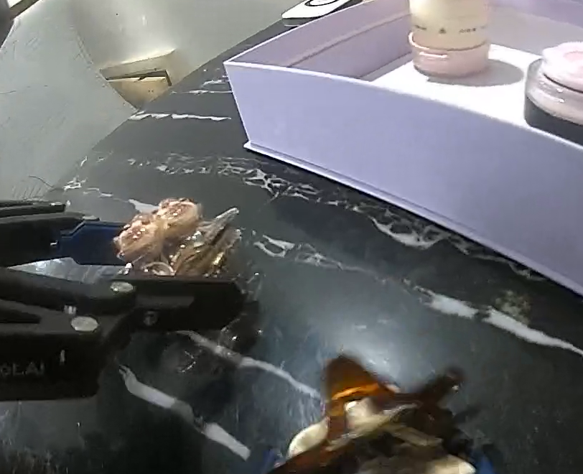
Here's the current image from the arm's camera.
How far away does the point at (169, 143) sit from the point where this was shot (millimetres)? The depth is 315 mm.
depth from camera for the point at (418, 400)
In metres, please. Approximately 0.11 m.
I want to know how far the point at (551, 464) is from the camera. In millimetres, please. Roughly 100 mm from the viewpoint.
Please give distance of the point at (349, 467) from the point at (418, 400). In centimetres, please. Roughly 3 cm.
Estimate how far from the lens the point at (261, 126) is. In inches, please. 10 in from the camera.
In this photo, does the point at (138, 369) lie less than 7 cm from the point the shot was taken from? nope
